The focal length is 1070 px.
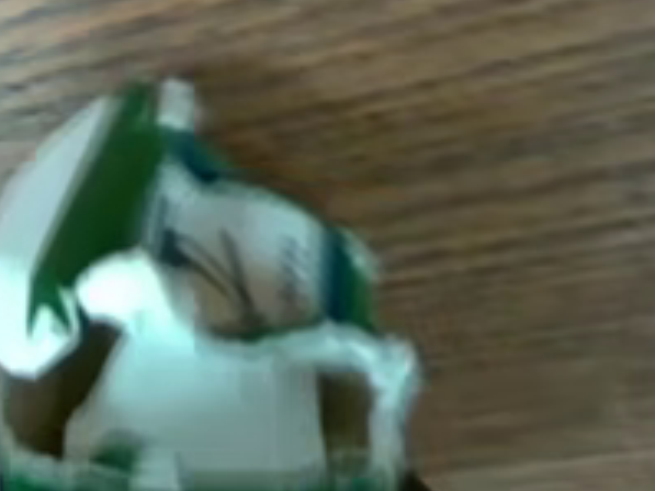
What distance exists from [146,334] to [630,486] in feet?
0.18

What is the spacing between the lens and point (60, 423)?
0.07 m

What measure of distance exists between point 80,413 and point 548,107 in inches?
1.75

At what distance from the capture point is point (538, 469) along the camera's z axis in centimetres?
10.6

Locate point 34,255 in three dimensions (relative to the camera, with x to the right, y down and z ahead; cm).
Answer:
(-2.1, 0.1, 7.4)

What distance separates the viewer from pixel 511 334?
3.93 inches

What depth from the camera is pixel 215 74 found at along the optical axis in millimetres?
89

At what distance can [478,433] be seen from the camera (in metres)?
0.10

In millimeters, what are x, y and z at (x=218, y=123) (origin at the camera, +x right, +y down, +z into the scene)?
(-10, -11, 91)

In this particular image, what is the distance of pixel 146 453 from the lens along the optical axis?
0.237ft

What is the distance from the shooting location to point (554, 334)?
100 millimetres

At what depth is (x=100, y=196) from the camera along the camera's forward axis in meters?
0.08

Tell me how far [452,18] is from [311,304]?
0.086 feet

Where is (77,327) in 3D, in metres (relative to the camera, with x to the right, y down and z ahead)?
(-0.017, 0.006, 0.074)

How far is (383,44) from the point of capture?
0.287 ft
